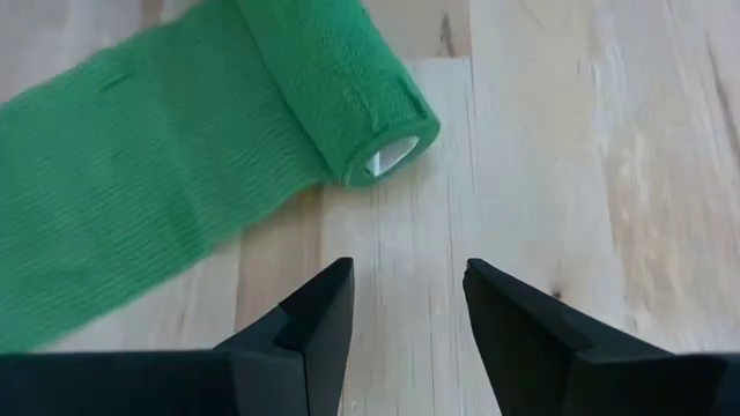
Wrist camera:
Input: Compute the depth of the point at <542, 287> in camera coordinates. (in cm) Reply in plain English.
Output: Along the camera's viewing axis, the point at <542, 287> is 13 centimetres out.
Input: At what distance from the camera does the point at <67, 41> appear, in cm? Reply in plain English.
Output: The z-distance from the camera to the point at <67, 41> is 16 centimetres.
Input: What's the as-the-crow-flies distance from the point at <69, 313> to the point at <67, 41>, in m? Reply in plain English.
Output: The point at <69, 313> and the point at <67, 41> are 0.12 metres apart.
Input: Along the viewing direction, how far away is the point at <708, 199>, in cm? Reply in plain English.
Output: In camera coordinates, the point at <708, 199> has a depth of 13 centimetres.
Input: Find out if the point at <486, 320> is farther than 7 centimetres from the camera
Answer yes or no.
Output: yes
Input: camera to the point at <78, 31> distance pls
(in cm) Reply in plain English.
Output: The estimated depth of the point at <78, 31> from the camera is 16 centimetres.
